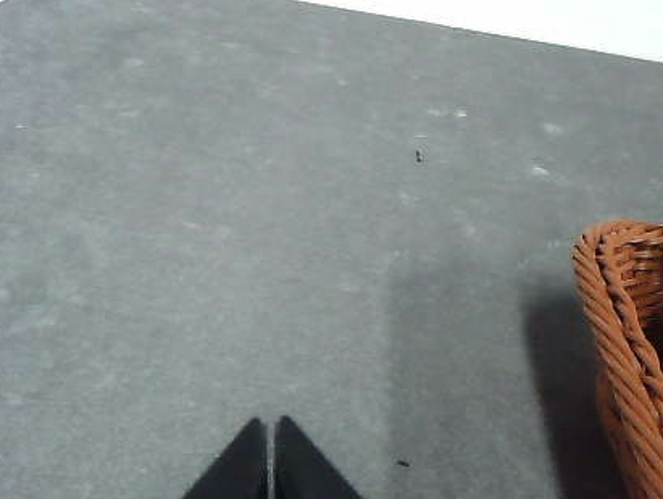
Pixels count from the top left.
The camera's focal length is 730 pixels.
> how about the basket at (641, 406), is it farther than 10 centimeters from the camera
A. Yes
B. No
A.
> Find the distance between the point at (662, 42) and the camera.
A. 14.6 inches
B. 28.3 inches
B.
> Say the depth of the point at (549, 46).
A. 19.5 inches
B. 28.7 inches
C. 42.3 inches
B.
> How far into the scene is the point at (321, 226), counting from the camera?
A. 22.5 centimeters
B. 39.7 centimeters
B.
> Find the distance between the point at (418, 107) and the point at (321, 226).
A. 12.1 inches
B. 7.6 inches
B.
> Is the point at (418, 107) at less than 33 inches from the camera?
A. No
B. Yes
B.
